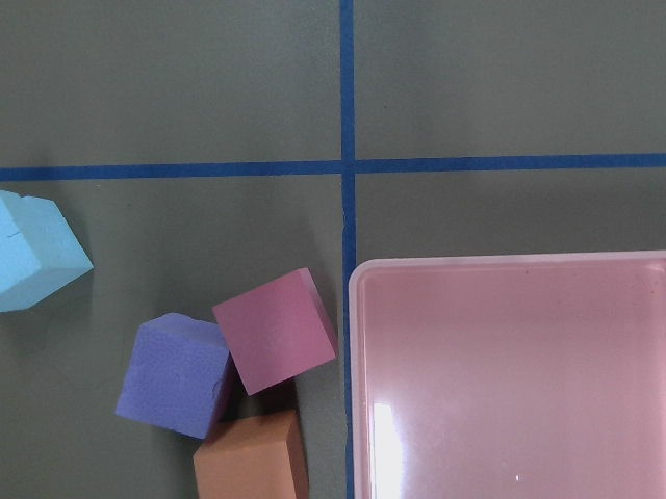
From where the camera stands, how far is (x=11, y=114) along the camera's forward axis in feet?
1.185

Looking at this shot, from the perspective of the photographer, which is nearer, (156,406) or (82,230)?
(156,406)

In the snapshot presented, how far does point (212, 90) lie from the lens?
14.09 inches

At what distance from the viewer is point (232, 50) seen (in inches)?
14.08

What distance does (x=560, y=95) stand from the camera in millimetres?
352

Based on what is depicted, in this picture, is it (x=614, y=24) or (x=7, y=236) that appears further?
(x=614, y=24)

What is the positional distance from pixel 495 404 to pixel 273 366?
16.9 cm

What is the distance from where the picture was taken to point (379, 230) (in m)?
0.354

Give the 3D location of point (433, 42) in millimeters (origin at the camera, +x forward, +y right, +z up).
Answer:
(354, 74, 152)

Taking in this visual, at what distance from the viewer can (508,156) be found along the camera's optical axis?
1.156 feet

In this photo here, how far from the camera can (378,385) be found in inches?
13.82

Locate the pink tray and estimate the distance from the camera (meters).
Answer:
(510, 374), 0.348 meters

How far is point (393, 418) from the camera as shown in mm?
350

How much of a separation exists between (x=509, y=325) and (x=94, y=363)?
307 mm

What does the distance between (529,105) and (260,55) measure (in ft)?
0.662

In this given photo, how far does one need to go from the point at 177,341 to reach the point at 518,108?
0.946 feet

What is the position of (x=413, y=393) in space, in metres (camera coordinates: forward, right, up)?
(0.350, 0.059, -0.106)
